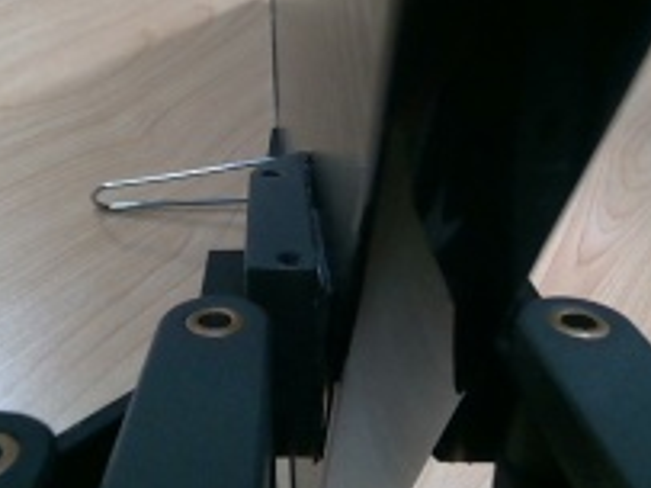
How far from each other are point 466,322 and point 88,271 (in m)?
0.202

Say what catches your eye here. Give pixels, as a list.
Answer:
- thin wire leg (165, 187)
- board (357, 30)

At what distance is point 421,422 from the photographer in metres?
0.082

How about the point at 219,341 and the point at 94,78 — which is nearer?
the point at 219,341

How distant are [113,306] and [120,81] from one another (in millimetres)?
111

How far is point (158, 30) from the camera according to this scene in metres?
0.327

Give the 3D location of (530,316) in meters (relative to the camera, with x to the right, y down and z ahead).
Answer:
(0.023, 0.008, 0.079)

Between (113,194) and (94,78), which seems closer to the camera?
(113,194)

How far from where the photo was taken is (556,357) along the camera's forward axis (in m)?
0.073

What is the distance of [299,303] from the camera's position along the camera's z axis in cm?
8.3

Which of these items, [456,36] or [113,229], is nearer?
[456,36]

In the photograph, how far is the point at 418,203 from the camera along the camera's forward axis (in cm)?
6.1

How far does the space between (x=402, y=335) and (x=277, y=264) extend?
0.059 feet

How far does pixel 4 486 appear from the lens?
5.6cm

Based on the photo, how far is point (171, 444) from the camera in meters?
0.058

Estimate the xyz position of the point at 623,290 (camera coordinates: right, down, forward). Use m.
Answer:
(0.142, 0.022, 0.344)

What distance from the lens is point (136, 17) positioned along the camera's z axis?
327 millimetres

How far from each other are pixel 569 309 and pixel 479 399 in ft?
0.047
